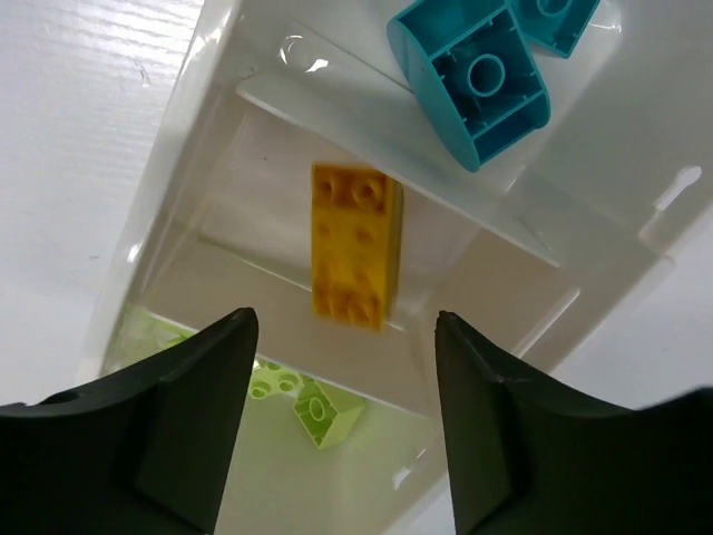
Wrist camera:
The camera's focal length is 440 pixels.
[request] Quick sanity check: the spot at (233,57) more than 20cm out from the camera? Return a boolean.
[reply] False
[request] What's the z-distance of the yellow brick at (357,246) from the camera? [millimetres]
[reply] I'd say 176mm.
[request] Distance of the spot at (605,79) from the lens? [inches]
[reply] It's roughly 7.1in from the lens.
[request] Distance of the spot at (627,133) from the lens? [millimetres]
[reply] The camera is 158mm from the spot at (627,133).
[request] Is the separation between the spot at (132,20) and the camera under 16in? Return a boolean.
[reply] True
